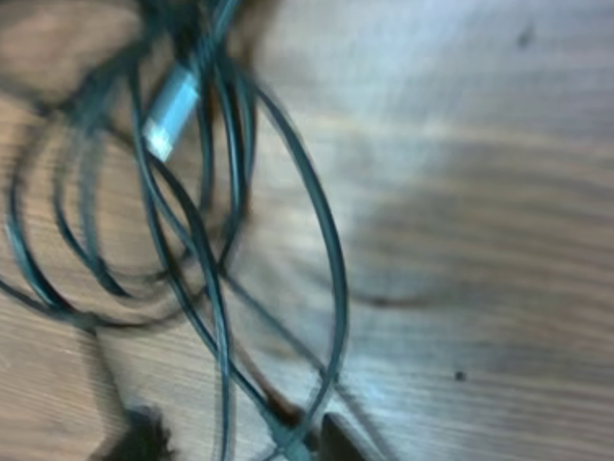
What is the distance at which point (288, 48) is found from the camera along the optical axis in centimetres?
18.5

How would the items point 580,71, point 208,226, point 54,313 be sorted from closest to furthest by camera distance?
point 580,71, point 208,226, point 54,313

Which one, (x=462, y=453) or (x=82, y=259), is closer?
(x=462, y=453)

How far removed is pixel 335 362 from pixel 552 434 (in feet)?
0.263

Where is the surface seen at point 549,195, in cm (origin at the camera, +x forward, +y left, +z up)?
(17.7, -7.6, 1.1)

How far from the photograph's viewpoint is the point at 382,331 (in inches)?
7.96

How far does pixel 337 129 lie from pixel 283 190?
0.097 ft

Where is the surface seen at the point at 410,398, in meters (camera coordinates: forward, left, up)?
(0.206, -0.039, -0.064)

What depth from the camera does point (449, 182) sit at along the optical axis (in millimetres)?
183

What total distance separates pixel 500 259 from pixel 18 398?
24.3cm

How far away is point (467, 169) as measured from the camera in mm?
181

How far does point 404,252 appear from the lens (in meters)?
0.193

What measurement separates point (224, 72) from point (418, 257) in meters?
0.095

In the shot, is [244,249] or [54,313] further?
[54,313]

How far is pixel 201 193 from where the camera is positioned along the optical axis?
20.5 cm

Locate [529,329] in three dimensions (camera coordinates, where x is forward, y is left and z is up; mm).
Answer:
(189, -75, -34)

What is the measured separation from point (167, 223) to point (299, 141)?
6.5cm

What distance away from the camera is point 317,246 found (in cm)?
20.0

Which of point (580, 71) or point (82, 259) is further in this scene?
point (82, 259)

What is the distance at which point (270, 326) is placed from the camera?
0.701ft

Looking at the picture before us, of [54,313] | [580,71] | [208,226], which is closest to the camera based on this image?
[580,71]

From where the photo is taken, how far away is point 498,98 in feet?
0.569

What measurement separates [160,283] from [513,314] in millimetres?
137
